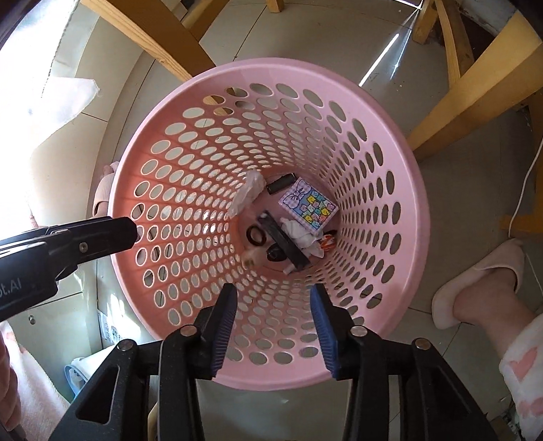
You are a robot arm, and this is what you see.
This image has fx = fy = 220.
Find out if the spot at pixel [352, 352] is farther than 2 inches from the camera
Write 1 for yes and 0 for no. 1
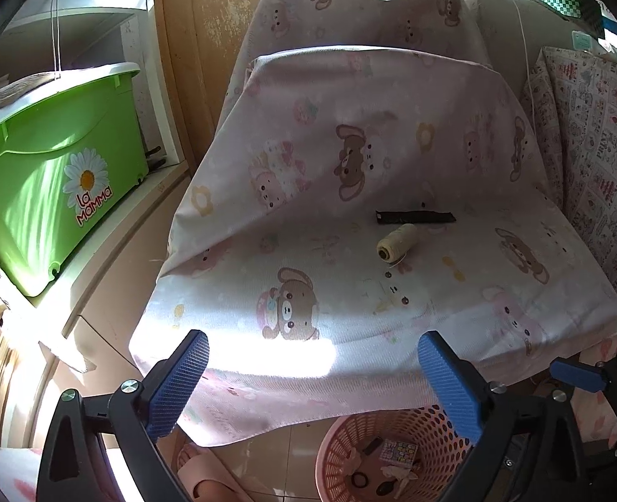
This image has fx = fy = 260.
Find out if the spot at pixel [396, 159] is farther than 20 inches from the camera
Write 1 for yes and 0 for no. 0
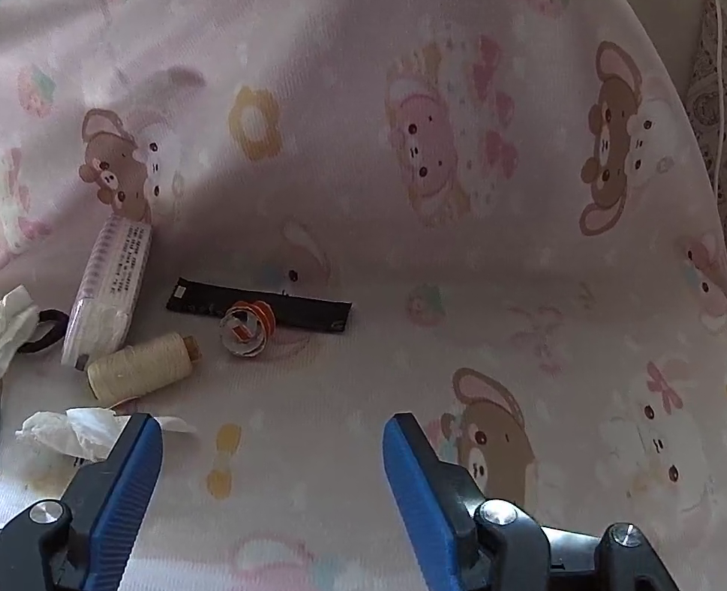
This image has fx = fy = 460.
Find out if the spot at pixel [323, 207] is farther than 20 inches from the camera
Write 1 for yes and 0 for no. 0
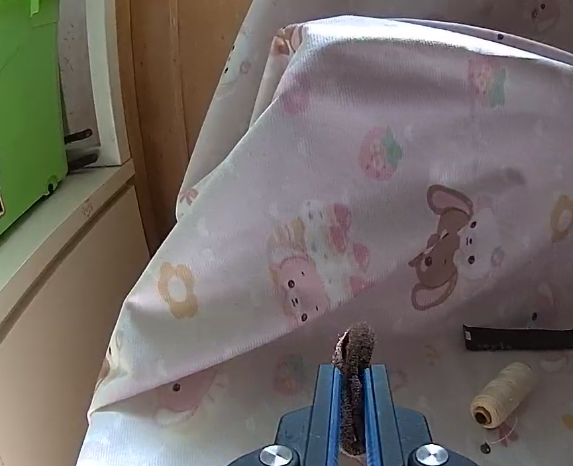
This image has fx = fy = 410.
Find out if the spot at pixel [359, 18] is farther than 16 inches from the camera
Write 1 for yes and 0 for no. 0
